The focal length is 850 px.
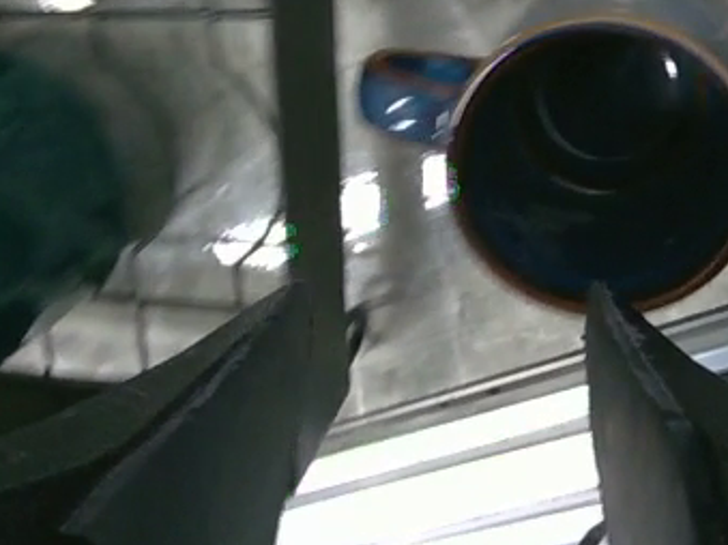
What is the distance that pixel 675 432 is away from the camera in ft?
0.272

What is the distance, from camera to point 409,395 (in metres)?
0.298

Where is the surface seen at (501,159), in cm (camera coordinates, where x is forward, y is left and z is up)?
(19.5, -3.2, 2.7)

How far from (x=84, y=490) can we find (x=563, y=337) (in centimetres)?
21.6

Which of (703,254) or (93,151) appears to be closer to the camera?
(703,254)

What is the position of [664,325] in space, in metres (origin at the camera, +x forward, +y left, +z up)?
(0.258, -0.095, -0.017)

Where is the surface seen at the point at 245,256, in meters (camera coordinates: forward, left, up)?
(0.281, 0.037, 0.006)

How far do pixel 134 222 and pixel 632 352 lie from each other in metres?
0.210

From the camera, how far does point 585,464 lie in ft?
0.948

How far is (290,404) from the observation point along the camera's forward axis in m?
0.141

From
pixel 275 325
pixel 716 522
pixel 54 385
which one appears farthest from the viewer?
pixel 54 385

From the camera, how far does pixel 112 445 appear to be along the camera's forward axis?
85mm

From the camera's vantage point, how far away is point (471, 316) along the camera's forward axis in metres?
0.277

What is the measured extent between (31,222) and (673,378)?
18.7cm

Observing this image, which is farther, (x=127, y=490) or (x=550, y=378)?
(x=550, y=378)

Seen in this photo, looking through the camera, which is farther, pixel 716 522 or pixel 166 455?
pixel 166 455

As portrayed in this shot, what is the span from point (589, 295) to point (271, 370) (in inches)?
2.19

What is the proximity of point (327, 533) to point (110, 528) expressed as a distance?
27.1 centimetres

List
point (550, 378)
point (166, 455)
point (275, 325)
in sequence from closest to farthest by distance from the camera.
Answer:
point (166, 455) < point (275, 325) < point (550, 378)

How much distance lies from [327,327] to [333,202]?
3.3 cm

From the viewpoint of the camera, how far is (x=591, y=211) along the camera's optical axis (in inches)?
8.01

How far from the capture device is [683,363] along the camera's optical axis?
0.103m

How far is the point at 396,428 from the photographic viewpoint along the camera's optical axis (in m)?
0.305
